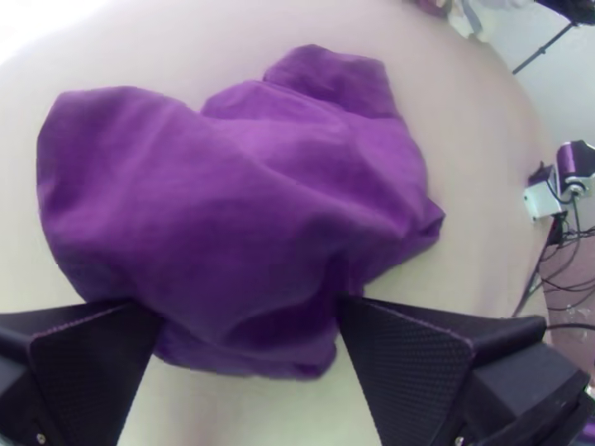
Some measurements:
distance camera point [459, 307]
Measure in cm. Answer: about 28.6 centimetres
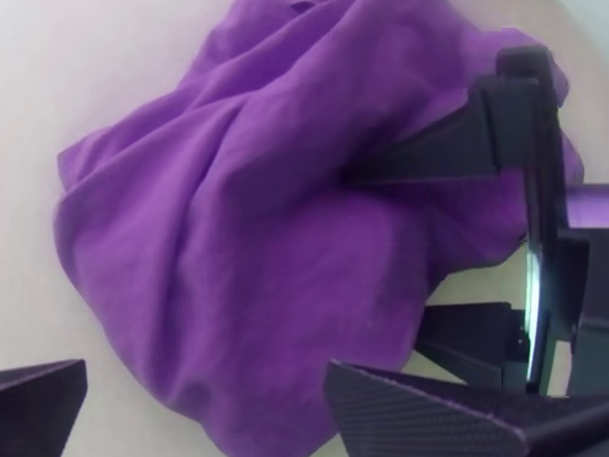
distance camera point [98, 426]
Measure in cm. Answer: about 16.5 centimetres
